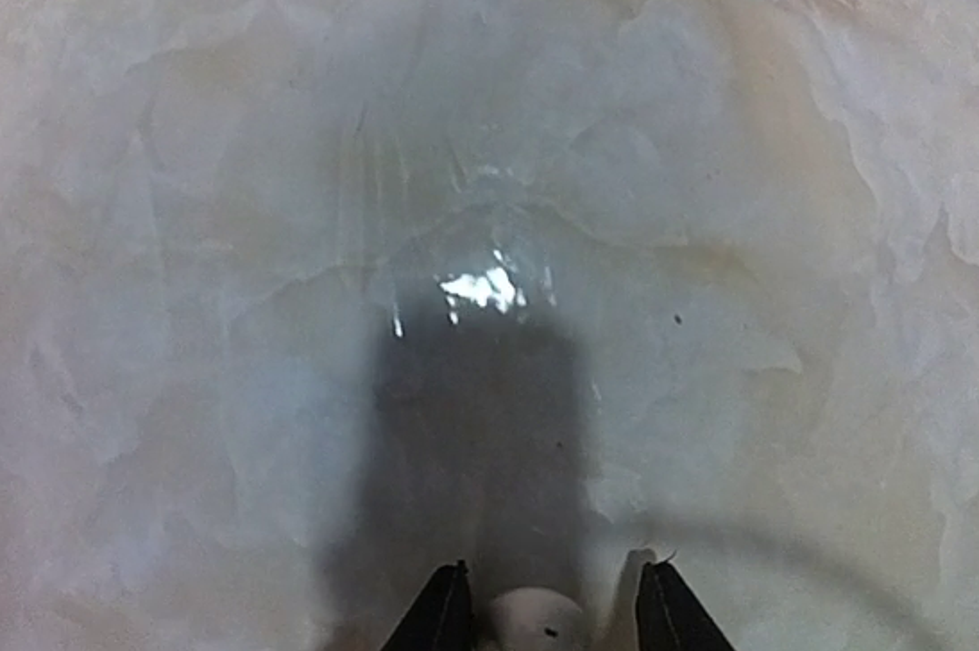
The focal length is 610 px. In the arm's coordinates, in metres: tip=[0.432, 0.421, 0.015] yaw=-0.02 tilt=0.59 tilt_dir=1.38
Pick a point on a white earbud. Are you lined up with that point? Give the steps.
White earbud: pixel (537, 639)
Where the gripper would land: (551, 584)
Offset right in the image ≈ -0.003 m
Offset up in the image ≈ -0.011 m
Image right, in the arm's axes = (cos(yaw), sin(yaw)) = (cos(-0.02), sin(-0.02)) = (1.000, -0.020)
Image up, in the arm's axes = (-sin(yaw), cos(yaw)) = (0.020, 1.000)
Move = offset right × image right + offset up × image up = -0.003 × (1.000, -0.020) + (-0.011) × (0.020, 1.000) = (-0.003, -0.011) m
Goal = tip + move = (0.432, 0.421) + (-0.003, -0.011) = (0.429, 0.410) m
Distance to move = √((-0.003)² + (-0.011)²) = 0.011 m
Lined up (within 0.02 m)? 0.011 < 0.02, so yes
